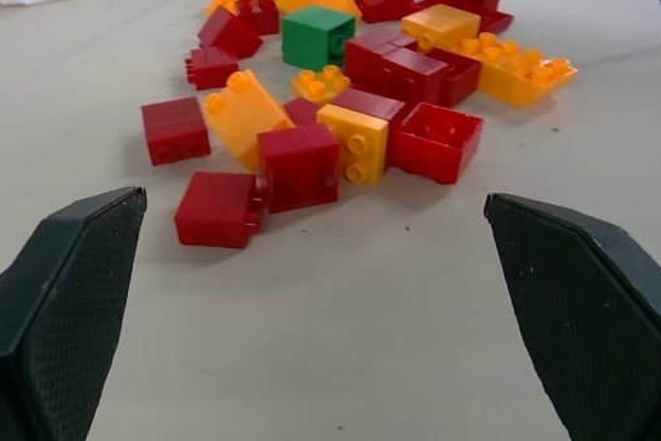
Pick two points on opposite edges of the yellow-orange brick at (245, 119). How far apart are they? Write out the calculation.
True size ~ 3.0 cm
Edge pixels: (223, 139), (271, 98)
Size in pixels = sqrt((271 - 223)**2 + (139 - 98)**2) = 63 px
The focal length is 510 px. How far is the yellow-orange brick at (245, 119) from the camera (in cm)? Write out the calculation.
Distance = focal length * true size / size in pixels = 510 * 3.0 / 63 = 24.3 cm
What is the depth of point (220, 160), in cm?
25.0
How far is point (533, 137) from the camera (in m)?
0.254
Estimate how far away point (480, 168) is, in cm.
23.5
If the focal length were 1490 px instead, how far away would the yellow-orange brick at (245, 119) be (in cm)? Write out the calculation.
Distance = focal length * true size / size in pixels = 1490 * 3.0 / 63 = 71.0 cm
